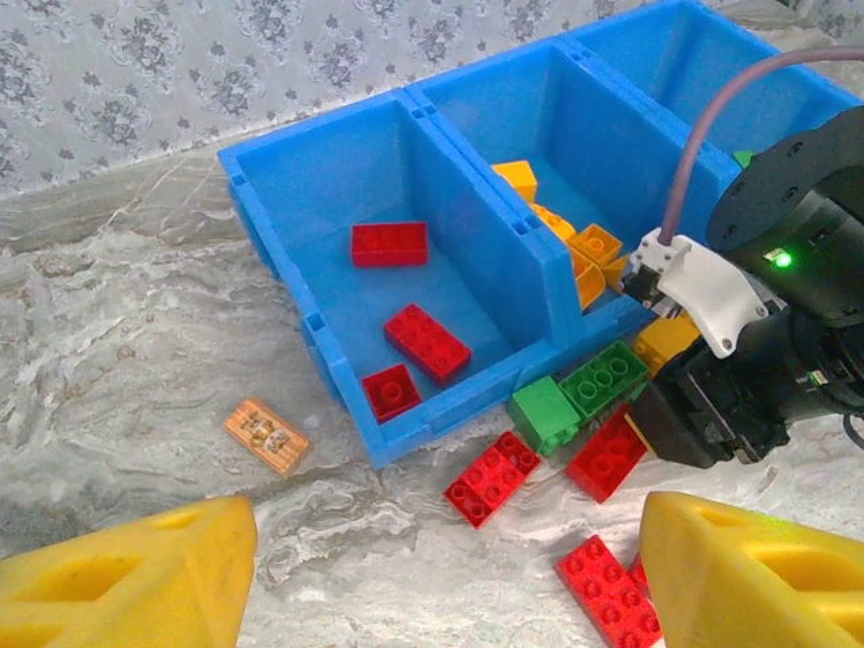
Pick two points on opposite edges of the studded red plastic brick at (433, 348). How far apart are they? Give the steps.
Physical size: about 6.5 cm
Opposite edges: (396, 316), (458, 370)
Size in the image = sqrt((458 - 396)^2 + (370 - 316)^2) = 82 px
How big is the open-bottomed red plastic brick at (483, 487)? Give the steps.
Physical size: about 6.3 cm
Opposite edges: (460, 511), (526, 445)
Size in the image = sqrt((526 - 460)^2 + (511 - 445)^2) = 93 px
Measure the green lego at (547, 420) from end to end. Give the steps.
Physical size: about 4.7 cm
Opposite edges: (525, 387), (563, 443)
Size in the image = sqrt((563 - 525)^2 + (443 - 387)^2) = 68 px
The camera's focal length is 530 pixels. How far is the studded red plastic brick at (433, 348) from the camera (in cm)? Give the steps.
Distance from the camera = focal length * physical size / size in the image = 530 * 6.5 / 82 = 42.0 cm
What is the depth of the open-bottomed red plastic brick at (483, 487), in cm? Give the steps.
Distance from the camera = focal length * physical size / size in the image = 530 * 6.3 / 93 = 35.9 cm
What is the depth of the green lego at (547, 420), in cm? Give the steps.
Distance from the camera = focal length * physical size / size in the image = 530 * 4.7 / 68 = 36.6 cm
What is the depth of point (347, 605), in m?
0.326
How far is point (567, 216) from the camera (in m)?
0.495
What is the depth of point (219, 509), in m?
0.083
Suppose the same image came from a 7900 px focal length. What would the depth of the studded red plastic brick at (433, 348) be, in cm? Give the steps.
Distance from the camera = focal length * physical size / size in the image = 7900 * 6.5 / 82 = 626.2 cm
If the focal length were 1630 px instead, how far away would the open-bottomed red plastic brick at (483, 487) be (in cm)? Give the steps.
Distance from the camera = focal length * physical size / size in the image = 1630 * 6.3 / 93 = 110.4 cm
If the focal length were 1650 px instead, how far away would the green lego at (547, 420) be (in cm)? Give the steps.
Distance from the camera = focal length * physical size / size in the image = 1650 * 4.7 / 68 = 114.0 cm
